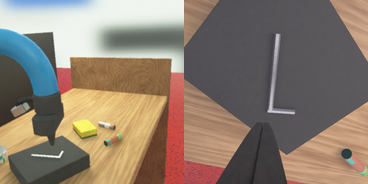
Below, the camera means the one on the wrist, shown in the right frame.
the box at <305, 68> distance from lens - 5.5 in
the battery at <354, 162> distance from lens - 9.6 in
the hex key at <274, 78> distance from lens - 5.4 in
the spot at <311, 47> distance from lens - 5.1 in
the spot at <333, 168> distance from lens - 11.0 in
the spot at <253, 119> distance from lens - 6.5 in
